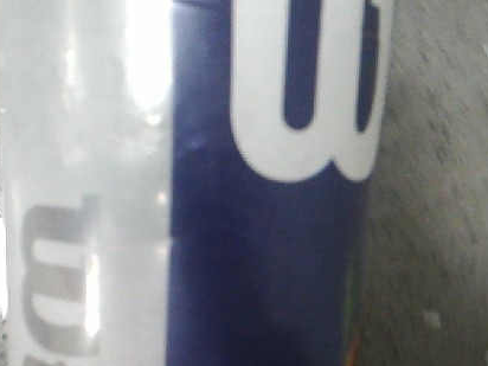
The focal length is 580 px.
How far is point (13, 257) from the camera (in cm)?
10.5
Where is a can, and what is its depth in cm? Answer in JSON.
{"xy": [188, 123], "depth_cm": 8.8}
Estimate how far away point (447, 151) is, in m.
0.21
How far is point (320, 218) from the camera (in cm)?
9.6
